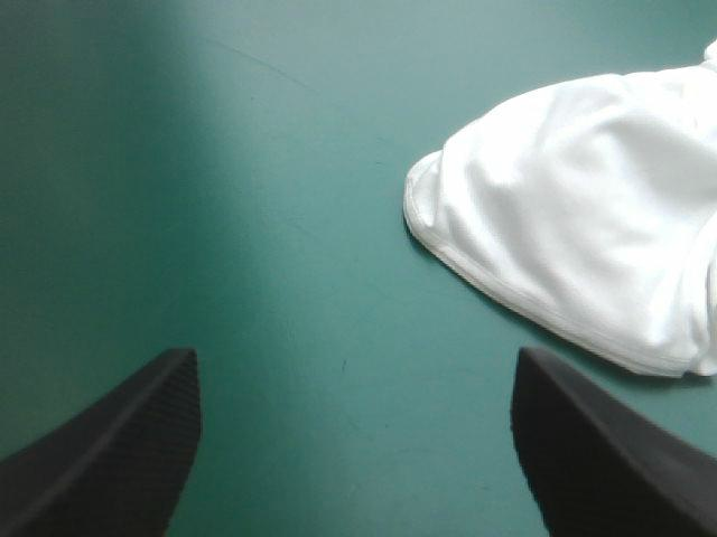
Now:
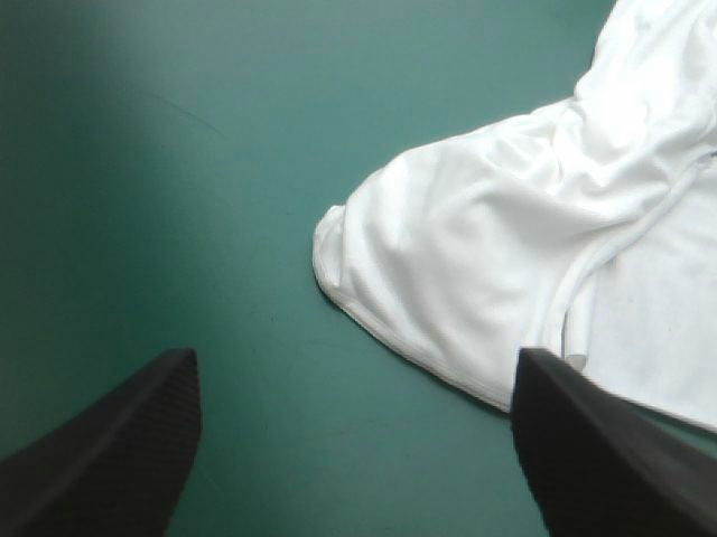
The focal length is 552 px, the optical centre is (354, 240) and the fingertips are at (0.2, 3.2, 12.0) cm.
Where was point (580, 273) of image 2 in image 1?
out of view
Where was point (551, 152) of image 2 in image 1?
[684, 102]
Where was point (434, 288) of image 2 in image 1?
[545, 224]
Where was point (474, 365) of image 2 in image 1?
[595, 312]
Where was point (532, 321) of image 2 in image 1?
[668, 268]
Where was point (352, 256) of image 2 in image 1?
[449, 194]
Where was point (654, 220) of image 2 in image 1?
out of view
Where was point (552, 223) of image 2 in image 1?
[693, 162]
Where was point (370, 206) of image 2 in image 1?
[471, 145]
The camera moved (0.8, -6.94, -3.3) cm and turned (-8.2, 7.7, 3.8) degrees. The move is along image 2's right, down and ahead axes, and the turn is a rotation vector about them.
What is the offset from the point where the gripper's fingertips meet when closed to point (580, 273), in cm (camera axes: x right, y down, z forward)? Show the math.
Same point in image 1: out of view, so can't triangulate
Depth ≈ 28.8 cm
Right of the camera = (x − centre x) × depth / focal length = (580 − 354) × 28.8 / 552 = 11.8 cm
Down from the camera = (y − centre y) × depth / focal length = (273 − 240) × 28.8 / 552 = 1.7 cm
From the fingertips = (right, down, depth) − fingertips = (11.8, 1.7, 28.8) − (0.2, 3.2, 12.0) = (11.6, -1.5, 16.8) cm
Between the fingers? no
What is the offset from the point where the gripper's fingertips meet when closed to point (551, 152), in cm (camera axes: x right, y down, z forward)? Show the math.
Same point in image 1: (684, 102)
Lens distortion: small
With the camera's turn undone = (684, 102) rotated by (8.2, -7.7, -3.8) degrees = (591, 8)
Parallax in y = 8 − 152 = -144 px
Pixels from centre = 8 − 240 = -232 px
Depth = (focal length × move down − pixels from centre × move ahead) / parallax = (552 × (-6.94) − (-232) × (-3.3)) / (-144) = (-3830.88 − 765.6) / (-144) = -4596.48 / (-144) = 31.9 cm
Right of the camera = (x − centre x) × depth / focal length = (551 − 354) × 31.9 / 552 = 11.4 cm
Down from the camera = (y − centre y) × depth / focal length = (152 − 240) × 31.9 / 552 = -5.1 cm
From the fingertips = (right, down, depth) − fingertips = (11.4, -5.1, 31.9) − (0.2, 3.2, 12.0) = (11.2, -8.3, 19.9) cm
Between the fingers? no
